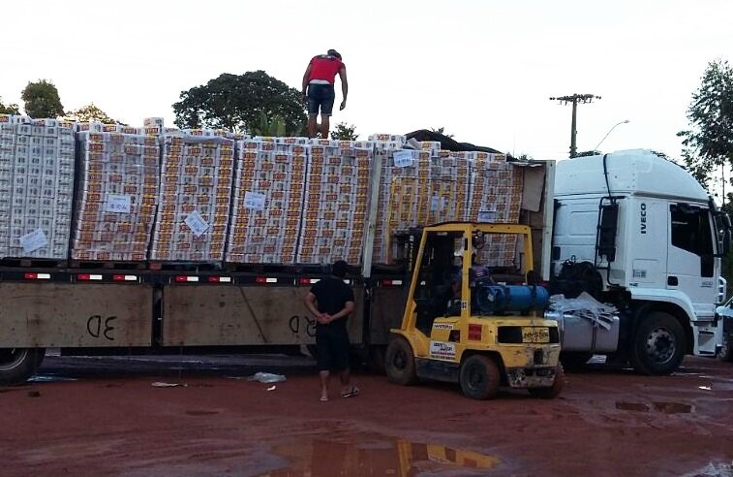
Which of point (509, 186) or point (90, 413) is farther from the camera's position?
point (509, 186)

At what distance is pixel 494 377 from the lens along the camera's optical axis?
37.5ft

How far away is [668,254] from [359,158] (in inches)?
226

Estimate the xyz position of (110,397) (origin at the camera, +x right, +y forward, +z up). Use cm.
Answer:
(-306, 1131, -190)

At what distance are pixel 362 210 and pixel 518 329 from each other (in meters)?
2.99

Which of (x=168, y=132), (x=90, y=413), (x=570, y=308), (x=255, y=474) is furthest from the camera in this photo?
(x=570, y=308)

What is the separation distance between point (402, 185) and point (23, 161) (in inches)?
200

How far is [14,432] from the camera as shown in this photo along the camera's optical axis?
9008 mm

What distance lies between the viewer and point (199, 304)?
12.7 metres

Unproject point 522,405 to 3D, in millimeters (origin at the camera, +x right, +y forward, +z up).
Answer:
(1867, 11312, -2001)

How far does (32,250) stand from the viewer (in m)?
11.7

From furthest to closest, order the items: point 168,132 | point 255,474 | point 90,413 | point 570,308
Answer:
point 570,308 → point 168,132 → point 90,413 → point 255,474

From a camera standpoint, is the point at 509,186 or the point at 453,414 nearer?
the point at 453,414

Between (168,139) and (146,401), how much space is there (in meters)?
3.39

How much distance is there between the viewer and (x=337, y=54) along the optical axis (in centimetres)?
1508

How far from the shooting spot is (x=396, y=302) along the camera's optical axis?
13.9m

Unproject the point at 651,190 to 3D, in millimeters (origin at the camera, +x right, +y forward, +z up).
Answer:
(4639, 15391, 781)

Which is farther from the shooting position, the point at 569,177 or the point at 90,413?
the point at 569,177

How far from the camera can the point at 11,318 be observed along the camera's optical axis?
11.7 m

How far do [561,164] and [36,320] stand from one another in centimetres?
947

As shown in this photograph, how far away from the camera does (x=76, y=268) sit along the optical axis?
39.7 feet

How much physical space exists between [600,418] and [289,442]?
380 cm

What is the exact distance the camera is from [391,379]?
13.1 m
